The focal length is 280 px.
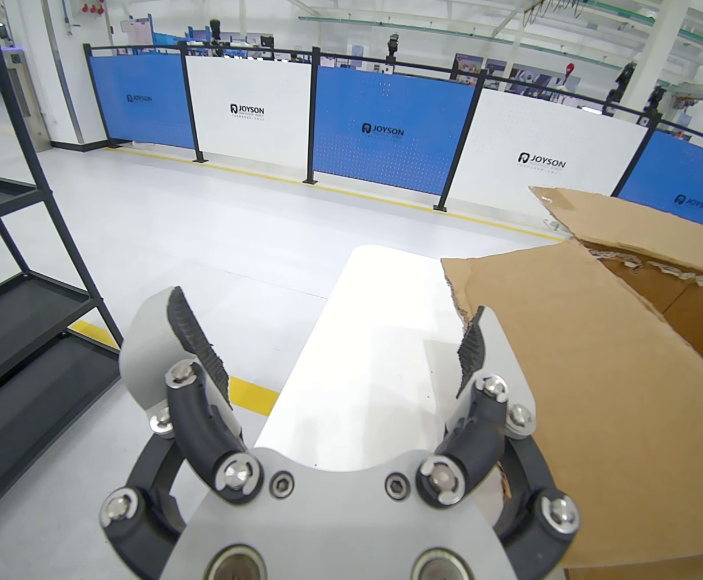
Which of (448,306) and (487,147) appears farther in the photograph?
(487,147)

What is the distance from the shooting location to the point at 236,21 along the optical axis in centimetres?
378.2

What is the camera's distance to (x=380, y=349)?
32.0 centimetres

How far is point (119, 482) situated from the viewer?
2.244 ft

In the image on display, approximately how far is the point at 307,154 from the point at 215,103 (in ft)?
3.77

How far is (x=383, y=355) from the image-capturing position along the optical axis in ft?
1.02

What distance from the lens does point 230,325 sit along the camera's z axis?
1.22 metres

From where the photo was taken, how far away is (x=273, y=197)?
251.8cm

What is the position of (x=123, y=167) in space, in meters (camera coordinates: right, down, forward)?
(-2.430, -1.316, 2.703)

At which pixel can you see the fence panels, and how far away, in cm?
(382,130), 263.1 cm

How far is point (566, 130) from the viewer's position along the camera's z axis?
2327 millimetres

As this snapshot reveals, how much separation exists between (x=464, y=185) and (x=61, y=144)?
480.6cm

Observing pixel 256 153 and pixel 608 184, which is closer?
pixel 608 184

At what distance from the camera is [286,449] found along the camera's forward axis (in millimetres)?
214

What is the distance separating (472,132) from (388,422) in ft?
9.58

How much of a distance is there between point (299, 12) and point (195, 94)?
2206 mm

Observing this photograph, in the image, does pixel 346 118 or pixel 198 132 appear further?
pixel 198 132

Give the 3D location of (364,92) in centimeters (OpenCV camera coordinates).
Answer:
(12.4, -180.8, 250.0)
